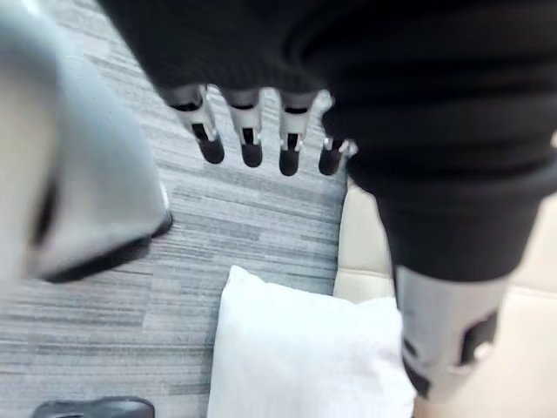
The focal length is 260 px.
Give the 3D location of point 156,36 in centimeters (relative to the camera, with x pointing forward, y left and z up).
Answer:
(6.1, 3.0, 4.2)

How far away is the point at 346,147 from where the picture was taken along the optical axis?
0.187 m

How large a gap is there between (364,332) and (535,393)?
0.630 feet

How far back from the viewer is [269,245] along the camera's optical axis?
58.0cm

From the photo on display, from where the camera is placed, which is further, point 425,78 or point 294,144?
point 294,144

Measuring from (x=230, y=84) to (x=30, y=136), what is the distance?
13.4 centimetres

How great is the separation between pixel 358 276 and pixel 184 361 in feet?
1.215

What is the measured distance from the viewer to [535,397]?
287mm

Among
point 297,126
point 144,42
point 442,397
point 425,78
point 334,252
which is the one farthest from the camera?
point 334,252

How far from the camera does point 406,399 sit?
0.293m

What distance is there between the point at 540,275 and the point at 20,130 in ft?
1.602

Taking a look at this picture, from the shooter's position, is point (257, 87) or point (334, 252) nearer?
point (257, 87)

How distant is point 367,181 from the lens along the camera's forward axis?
60 millimetres

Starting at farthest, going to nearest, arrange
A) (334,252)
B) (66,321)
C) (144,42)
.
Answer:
(334,252) > (66,321) > (144,42)

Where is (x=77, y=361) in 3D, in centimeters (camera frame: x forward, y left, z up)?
(43.8, 34.7, -24.2)

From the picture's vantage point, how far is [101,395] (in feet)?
1.456

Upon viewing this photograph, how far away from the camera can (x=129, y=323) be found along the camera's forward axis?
469mm

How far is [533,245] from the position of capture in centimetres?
31.9

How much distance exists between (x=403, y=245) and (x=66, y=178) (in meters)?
0.201

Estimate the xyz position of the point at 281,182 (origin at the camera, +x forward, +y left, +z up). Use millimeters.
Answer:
(608, 9, 80)

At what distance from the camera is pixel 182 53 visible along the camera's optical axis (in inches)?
2.58

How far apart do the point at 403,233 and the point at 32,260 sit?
9.55 inches

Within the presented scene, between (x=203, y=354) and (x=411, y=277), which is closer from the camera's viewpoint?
(x=411, y=277)
